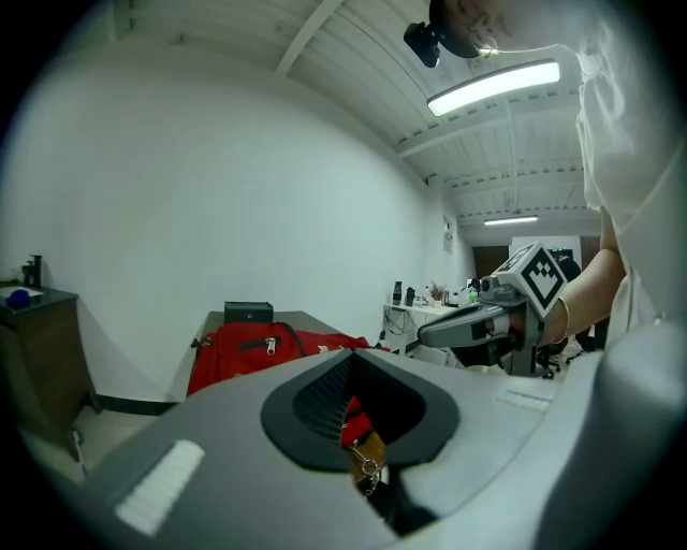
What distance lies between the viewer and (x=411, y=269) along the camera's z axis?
208.8cm

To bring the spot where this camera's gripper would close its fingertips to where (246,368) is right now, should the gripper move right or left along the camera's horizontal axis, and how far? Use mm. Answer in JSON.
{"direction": "left", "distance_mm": 176}

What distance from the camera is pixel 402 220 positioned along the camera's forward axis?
1.916m

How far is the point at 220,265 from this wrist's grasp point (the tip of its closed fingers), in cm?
99.8

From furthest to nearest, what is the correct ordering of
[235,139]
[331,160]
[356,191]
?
1. [356,191]
2. [331,160]
3. [235,139]

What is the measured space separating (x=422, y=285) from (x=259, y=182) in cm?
236.8

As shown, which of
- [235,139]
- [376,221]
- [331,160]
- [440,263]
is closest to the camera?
[235,139]

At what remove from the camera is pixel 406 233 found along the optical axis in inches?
78.11

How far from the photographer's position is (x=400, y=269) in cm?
191.6

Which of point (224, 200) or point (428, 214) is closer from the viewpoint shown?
point (224, 200)

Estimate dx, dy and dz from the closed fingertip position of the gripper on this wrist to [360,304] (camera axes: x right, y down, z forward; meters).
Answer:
(0.125, 0.238, 1.376)

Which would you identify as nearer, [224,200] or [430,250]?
[224,200]

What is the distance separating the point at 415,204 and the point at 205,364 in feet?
8.564

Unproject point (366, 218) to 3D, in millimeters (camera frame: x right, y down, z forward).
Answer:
(200, -529, 1511)

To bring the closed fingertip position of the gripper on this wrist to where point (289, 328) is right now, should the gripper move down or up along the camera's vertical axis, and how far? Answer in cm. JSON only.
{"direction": "down", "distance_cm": 7.2}

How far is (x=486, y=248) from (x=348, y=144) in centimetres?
489.1

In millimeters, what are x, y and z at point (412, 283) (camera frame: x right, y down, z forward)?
(915, 134, 2122)

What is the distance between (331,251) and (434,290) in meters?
1.204

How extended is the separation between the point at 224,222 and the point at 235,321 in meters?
0.566

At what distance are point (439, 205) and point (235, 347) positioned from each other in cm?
297.8

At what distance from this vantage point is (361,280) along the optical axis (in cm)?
148.7

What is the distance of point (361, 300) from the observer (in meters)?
1.495

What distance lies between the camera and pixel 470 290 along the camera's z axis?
221.0 cm

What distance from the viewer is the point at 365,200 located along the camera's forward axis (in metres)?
1.496

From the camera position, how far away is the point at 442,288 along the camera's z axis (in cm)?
164.9

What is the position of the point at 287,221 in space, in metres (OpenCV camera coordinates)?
(-0.396, -0.348, 1.031)
